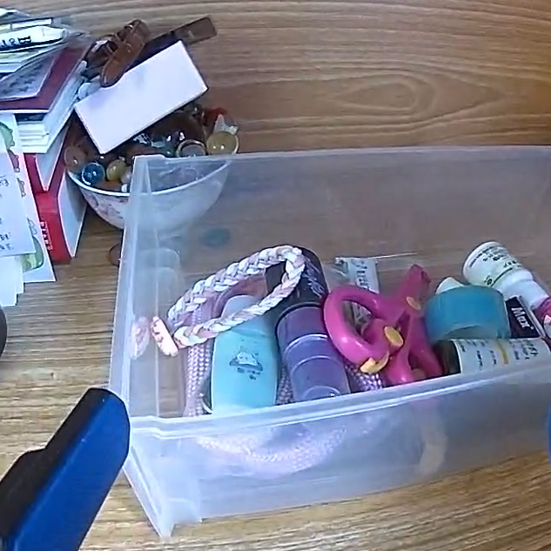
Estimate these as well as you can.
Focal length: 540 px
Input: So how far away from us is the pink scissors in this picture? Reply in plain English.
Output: It's 20.4 cm away.
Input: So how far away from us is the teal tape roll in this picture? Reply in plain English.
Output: It's 22.9 cm away.
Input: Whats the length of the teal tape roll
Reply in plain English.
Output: Around 3.8 cm, longest side.
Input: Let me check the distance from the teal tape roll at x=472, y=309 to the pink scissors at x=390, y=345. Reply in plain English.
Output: About 4.7 cm apart.
